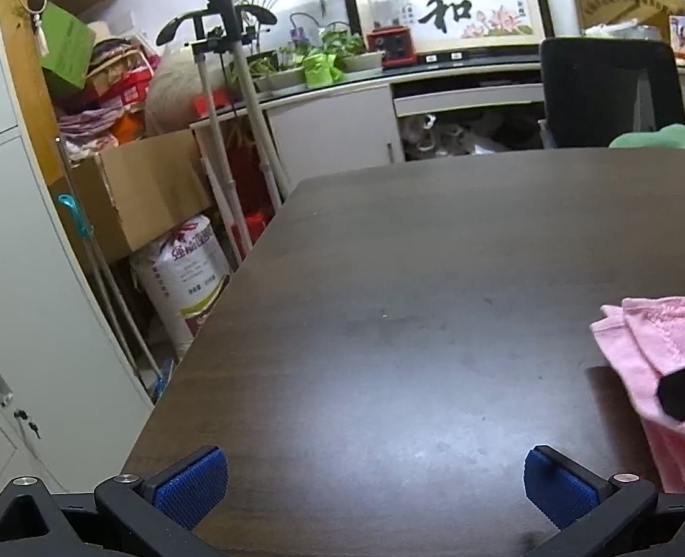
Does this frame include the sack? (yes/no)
yes
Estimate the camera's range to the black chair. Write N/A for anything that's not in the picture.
115.2 centimeters
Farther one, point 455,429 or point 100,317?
point 100,317
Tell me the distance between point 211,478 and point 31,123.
171.2 centimeters
